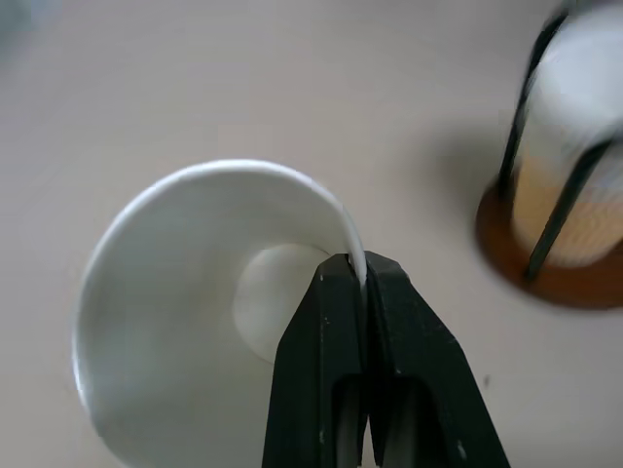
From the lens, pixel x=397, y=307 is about sixty-nine millimetres away.
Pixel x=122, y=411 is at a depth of eighty-five millimetres.
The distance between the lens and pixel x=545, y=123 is one hundred fifty-four millimetres.
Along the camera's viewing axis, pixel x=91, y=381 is eighty-five millimetres out.
